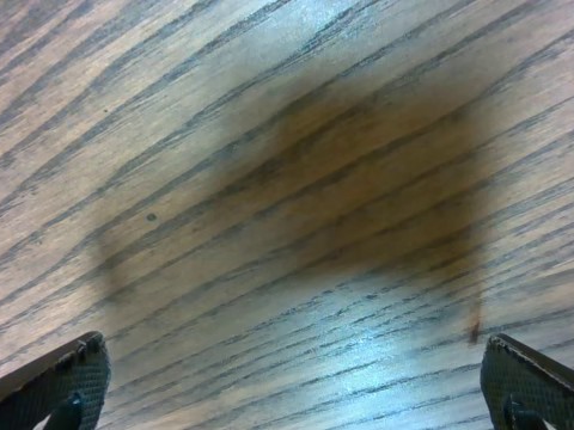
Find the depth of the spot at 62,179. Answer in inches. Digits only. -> 3.9
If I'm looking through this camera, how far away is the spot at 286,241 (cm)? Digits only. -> 9.9
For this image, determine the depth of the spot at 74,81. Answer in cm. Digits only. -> 9.3
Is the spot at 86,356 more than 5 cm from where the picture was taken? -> Yes.
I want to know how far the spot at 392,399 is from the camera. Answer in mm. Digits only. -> 109
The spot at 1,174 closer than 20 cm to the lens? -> Yes.
